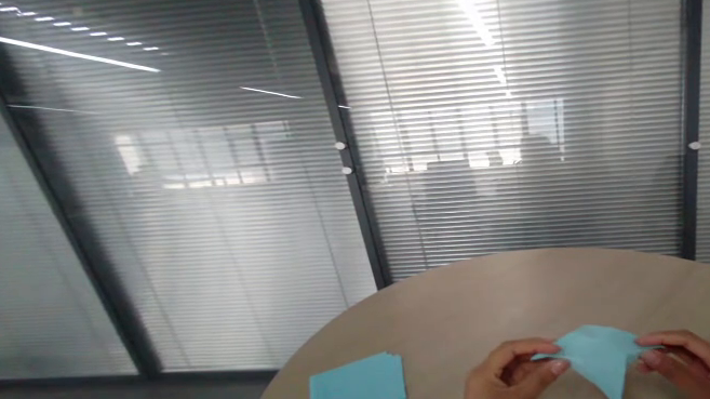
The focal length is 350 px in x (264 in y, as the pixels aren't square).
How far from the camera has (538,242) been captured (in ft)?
5.555

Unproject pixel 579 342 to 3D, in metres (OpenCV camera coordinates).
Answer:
(0.189, 0.175, 0.262)

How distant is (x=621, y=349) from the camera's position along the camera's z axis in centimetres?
23.6

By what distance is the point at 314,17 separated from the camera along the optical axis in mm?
1173

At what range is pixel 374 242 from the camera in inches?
52.85

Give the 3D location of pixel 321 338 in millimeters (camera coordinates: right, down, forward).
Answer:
(-51, 305, 645)

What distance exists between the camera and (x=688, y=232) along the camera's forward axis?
82.9 centimetres

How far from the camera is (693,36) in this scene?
0.699 metres

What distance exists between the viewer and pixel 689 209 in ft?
2.656

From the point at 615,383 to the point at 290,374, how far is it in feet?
1.510

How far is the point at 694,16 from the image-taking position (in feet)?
2.260

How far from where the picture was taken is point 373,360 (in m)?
0.538

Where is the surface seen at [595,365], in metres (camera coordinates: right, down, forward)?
(0.187, 0.189, 0.237)
